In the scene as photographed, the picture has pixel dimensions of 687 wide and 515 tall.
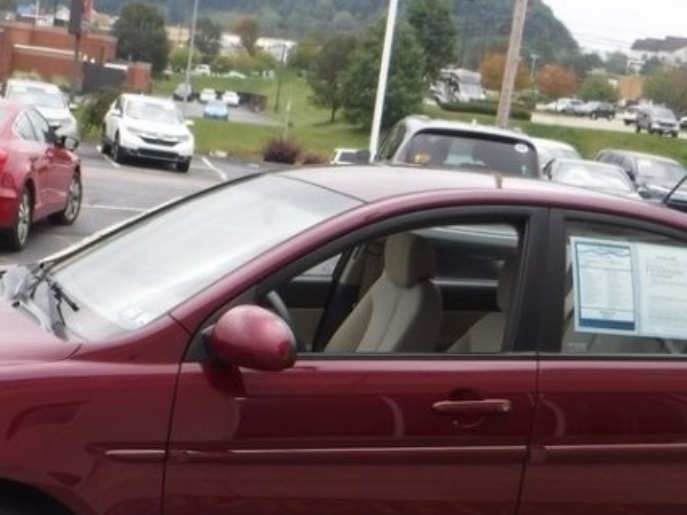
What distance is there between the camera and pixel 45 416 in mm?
3821

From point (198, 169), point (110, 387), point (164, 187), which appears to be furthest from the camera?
point (198, 169)

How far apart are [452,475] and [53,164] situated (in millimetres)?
11666

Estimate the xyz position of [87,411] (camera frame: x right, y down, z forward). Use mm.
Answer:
(-712, 427, 3856)

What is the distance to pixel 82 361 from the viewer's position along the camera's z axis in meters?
3.94

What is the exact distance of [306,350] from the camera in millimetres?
4193

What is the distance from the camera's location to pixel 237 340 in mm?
3868

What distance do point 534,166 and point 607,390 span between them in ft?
29.5

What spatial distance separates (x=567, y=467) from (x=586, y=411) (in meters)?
0.19

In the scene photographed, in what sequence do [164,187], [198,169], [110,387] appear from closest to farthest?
1. [110,387]
2. [164,187]
3. [198,169]

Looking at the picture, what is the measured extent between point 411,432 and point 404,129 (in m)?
10.1

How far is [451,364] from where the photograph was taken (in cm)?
429

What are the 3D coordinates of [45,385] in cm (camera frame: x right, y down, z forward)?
(-83, 35, 385)

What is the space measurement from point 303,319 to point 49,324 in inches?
32.1

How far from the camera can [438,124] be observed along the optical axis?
13508 millimetres

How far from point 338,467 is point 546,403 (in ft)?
2.30

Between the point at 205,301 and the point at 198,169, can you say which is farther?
the point at 198,169

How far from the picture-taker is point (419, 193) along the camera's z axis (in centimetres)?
450

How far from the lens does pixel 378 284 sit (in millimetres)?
4733

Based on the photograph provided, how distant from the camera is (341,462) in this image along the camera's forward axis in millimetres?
4093

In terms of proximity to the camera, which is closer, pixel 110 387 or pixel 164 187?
pixel 110 387

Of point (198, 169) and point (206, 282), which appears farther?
point (198, 169)

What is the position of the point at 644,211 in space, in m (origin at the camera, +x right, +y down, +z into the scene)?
(1.00, -0.15, 4.71)
